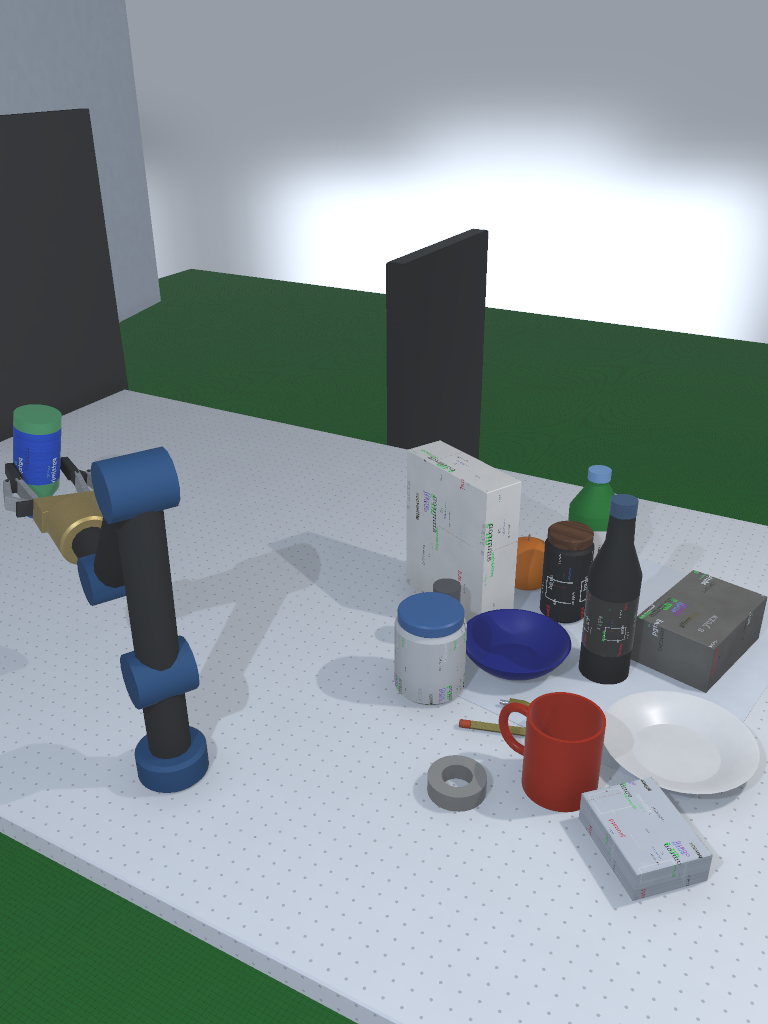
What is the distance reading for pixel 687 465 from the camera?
3672mm

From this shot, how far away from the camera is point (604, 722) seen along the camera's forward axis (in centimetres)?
90.2

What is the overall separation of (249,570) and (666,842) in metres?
0.710

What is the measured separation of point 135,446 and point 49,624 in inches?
23.68

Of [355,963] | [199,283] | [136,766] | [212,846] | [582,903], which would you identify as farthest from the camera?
[199,283]

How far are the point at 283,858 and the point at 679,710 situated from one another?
1.540ft

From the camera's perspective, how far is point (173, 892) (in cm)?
83.4

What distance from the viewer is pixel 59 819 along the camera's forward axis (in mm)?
913

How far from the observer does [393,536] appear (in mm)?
1428

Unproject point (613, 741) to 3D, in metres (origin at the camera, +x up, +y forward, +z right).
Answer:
(-0.245, 0.983, 0.245)

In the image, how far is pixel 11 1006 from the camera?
1.631 m

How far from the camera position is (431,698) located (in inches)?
41.45

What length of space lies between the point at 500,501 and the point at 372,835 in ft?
1.384

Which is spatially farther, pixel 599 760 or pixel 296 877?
pixel 599 760

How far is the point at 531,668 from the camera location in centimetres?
111.8

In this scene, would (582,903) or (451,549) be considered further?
(451,549)

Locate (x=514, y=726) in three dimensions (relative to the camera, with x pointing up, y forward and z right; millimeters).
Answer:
(-237, 1017, 144)
